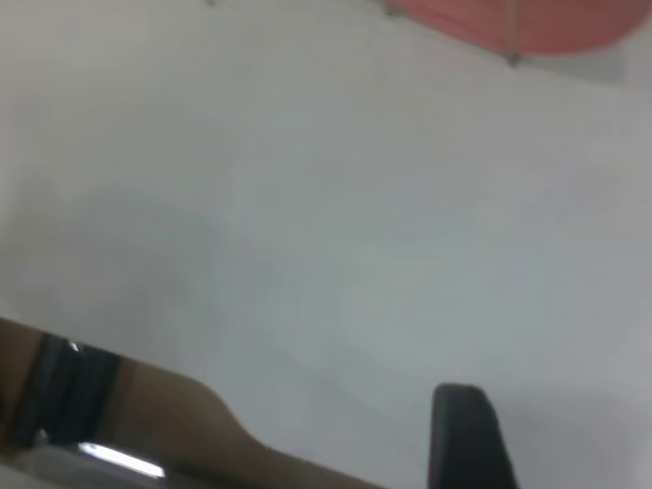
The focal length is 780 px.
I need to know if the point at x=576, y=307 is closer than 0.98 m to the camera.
Yes.
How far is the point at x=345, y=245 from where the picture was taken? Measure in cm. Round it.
49
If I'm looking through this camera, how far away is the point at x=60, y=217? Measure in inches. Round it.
20
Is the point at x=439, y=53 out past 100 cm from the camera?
No.
